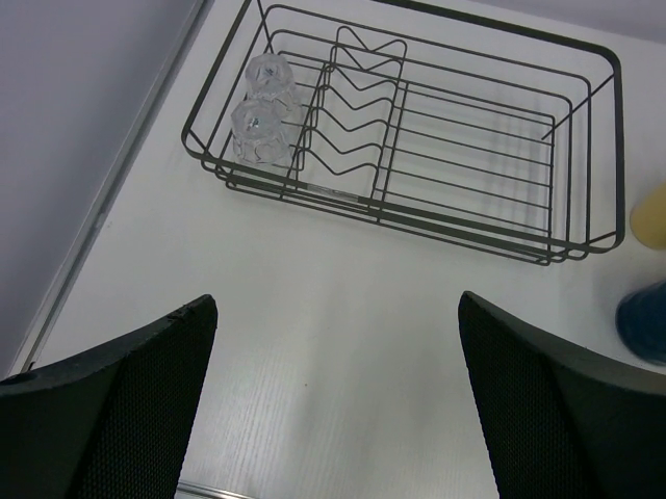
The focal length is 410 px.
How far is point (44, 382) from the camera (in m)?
0.074
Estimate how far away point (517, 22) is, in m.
0.606
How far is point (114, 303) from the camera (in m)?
0.414
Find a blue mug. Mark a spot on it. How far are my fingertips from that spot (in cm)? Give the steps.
Where the fingertips would meet: at (334, 302), depth ≈ 14.9 cm
Blue mug: at (641, 311), depth ≈ 40.7 cm
Forward = object depth - fingertip depth = 40.7 - 14.9 = 25.8 cm
Right of the fingertips ≈ 30.7 cm
Down from the fingertips ≈ 4.2 cm
Straight-line distance = √(forward² + right² + down²) = √(25.8² + 30.7² + 4.2²) = 40.3 cm
